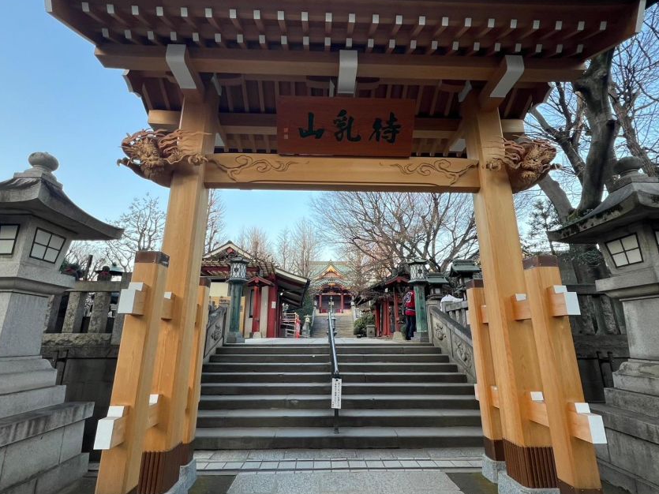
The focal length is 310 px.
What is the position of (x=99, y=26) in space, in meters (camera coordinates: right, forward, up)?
(-2.07, 2.76, 1.98)

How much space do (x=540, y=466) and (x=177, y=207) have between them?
3890mm

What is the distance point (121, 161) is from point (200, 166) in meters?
0.69

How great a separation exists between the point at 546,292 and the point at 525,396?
40.0 inches

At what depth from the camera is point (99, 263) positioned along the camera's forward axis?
64.6 ft

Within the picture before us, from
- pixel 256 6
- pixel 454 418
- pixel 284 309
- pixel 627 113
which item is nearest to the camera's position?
pixel 256 6

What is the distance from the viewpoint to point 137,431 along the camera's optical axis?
2119 mm

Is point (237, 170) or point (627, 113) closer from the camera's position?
point (237, 170)

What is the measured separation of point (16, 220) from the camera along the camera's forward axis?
3023mm

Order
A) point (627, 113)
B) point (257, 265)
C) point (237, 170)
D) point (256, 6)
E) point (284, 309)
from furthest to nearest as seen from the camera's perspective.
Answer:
point (284, 309) > point (257, 265) > point (627, 113) > point (237, 170) > point (256, 6)

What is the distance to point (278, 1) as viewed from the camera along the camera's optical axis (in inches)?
99.0

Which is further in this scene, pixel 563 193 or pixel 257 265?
pixel 257 265

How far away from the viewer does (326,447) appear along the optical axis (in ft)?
14.1

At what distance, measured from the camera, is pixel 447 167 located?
318 cm

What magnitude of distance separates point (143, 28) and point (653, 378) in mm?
5665

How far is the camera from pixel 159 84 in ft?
11.1

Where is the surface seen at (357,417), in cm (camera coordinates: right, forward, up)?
(44, 487, -269)

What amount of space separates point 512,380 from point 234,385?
15.6ft

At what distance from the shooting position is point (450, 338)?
699cm

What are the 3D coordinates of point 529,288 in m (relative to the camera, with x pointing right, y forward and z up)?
(1.59, 2.45, -0.33)

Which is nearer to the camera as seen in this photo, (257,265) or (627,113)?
(627,113)

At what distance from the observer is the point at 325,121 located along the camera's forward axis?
3224mm

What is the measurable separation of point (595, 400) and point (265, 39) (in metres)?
5.96
